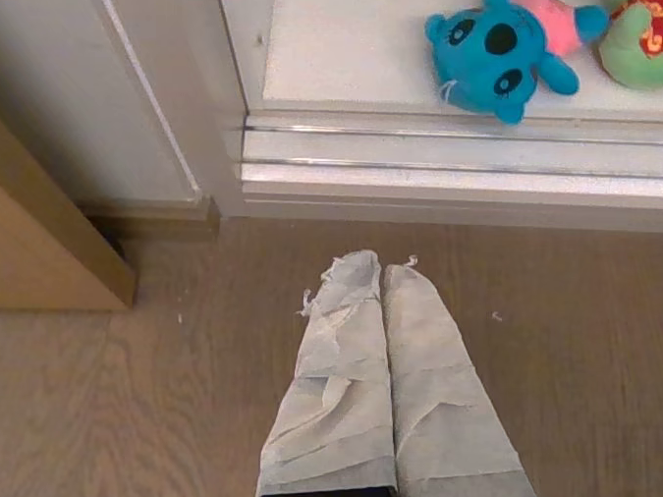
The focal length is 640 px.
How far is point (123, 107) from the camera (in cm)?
55.1
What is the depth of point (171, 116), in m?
0.577
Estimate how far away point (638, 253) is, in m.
0.752
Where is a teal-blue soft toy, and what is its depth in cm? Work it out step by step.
Position in the image: (498, 43)
Endpoints: (444, 98), (569, 5)
Apparent size = sqrt((569 - 444)^2 + (98 - 5)^2) = 156 px
True size: about 16.8 cm
Distance = focal length * true size / apparent size = 640 * 16.8 / 156 = 68.9 cm
